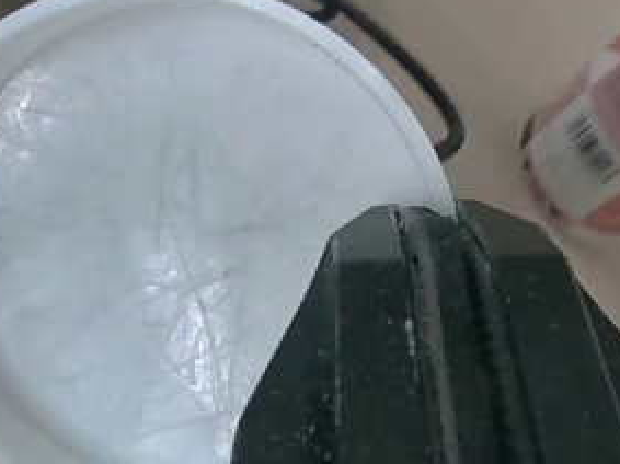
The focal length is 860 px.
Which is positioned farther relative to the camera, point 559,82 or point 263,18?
point 559,82

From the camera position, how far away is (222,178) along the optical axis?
115mm

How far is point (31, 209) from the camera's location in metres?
0.12

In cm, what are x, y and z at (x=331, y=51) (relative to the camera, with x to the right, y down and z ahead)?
(0.3, -2.3, 10.9)

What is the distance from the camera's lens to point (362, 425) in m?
0.06

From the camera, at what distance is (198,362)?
0.382 ft

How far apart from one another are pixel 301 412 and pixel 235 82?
58 mm

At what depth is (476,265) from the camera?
75 mm

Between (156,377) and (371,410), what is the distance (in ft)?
0.20

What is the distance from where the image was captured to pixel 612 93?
30.6 centimetres

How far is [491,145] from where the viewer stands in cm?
35.7

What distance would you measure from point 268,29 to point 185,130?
0.057 feet

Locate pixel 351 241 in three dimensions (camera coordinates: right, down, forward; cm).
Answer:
(0.4, 0.1, 8.2)

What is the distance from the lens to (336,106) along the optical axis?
0.363 ft

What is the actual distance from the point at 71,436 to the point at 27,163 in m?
0.04

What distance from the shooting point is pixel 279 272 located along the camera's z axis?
11.6 centimetres

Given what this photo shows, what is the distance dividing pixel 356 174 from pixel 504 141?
263mm

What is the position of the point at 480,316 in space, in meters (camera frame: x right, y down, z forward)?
(0.014, 0.007, 0.070)
